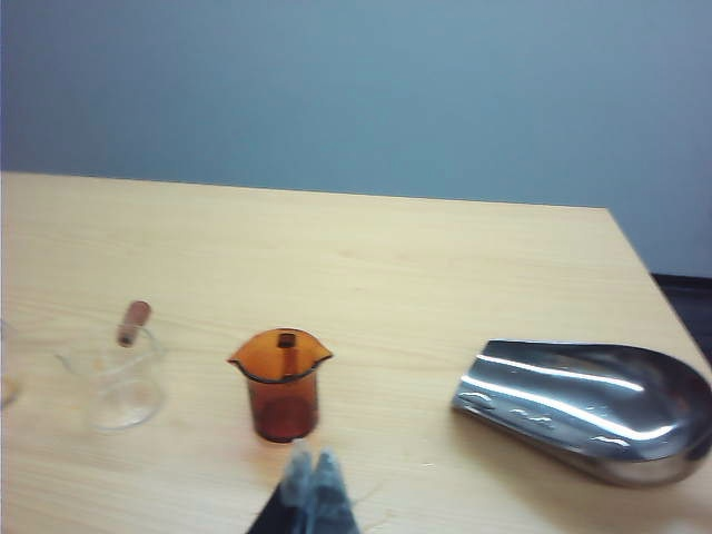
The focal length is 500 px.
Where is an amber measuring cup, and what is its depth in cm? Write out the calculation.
Pixel: (280, 358)
Edge pixels: (269, 331), (309, 431)
Apparent size = sqrt((309 - 269)^2 + (431 - 331)^2) = 108 px
True size: about 7.8 cm
Depth = focal length * true size / apparent size = 500 * 7.8 / 108 = 36.1 cm
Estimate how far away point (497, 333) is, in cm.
47.3
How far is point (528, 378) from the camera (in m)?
0.392
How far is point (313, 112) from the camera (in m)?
1.792
